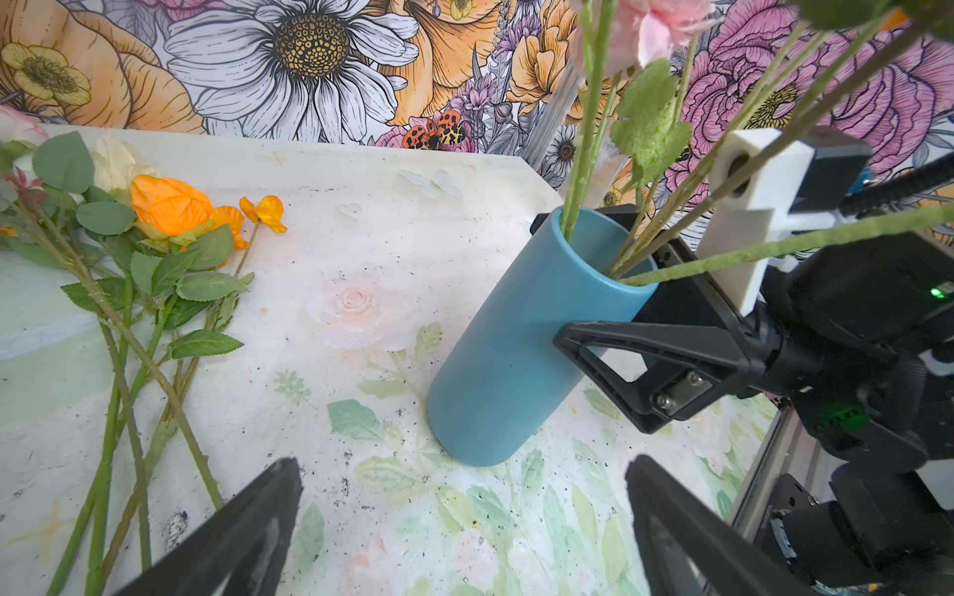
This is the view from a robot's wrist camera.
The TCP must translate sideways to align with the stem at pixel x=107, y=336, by ten inches to the left.
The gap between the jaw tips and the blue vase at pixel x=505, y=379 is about five inches.
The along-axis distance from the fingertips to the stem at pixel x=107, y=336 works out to six inches.
